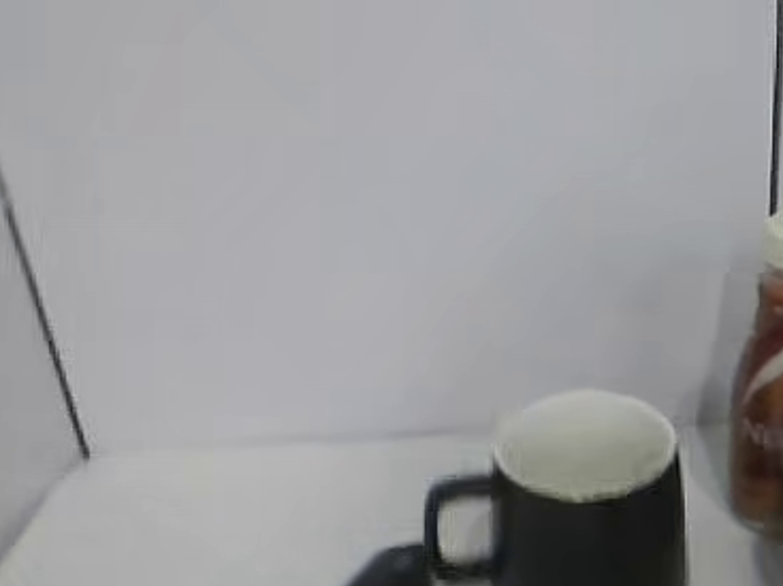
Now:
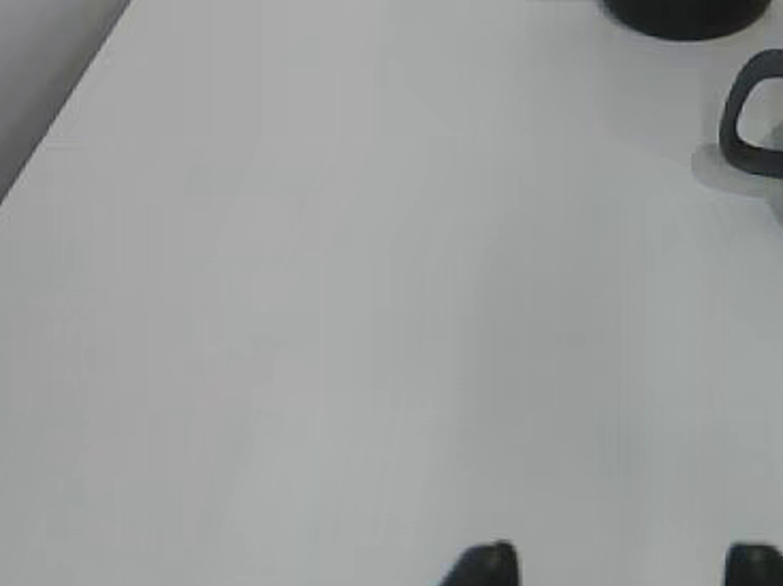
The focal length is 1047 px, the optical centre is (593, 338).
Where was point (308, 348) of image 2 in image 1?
out of view
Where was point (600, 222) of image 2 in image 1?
out of view
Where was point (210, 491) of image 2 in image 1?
out of view
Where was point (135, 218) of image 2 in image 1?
out of view
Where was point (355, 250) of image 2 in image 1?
out of view
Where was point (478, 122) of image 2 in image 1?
out of view
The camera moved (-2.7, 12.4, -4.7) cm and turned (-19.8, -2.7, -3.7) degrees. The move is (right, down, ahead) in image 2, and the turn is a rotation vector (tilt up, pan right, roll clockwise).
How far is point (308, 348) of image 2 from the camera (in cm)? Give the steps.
Match in image 1: out of view, so can't triangulate
Depth ≈ 38.4 cm
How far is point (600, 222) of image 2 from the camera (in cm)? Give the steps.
Match in image 1: out of view, so can't triangulate
Depth ≈ 42.9 cm
